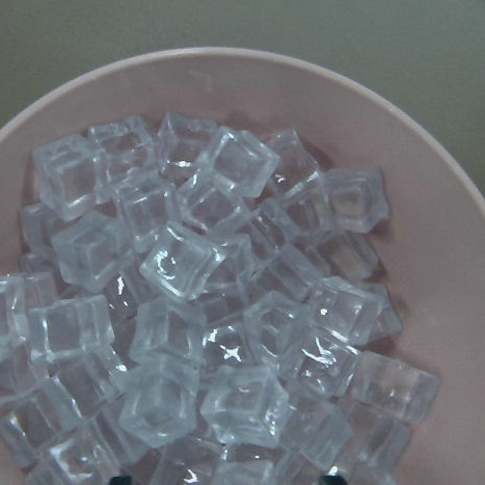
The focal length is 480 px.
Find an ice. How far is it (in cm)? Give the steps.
Location: (386, 383)
Opposite edges: (356, 371), (430, 403)
Apparent size = sqrt((430 - 356)^2 + (403 - 371)^2) = 81 px
Physical size: about 3.3 cm
Depth = focal length * physical size / apparent size = 480 * 3.3 / 81 = 19.6 cm
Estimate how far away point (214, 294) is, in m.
0.21
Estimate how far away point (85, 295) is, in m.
0.20
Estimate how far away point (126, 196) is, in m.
0.20
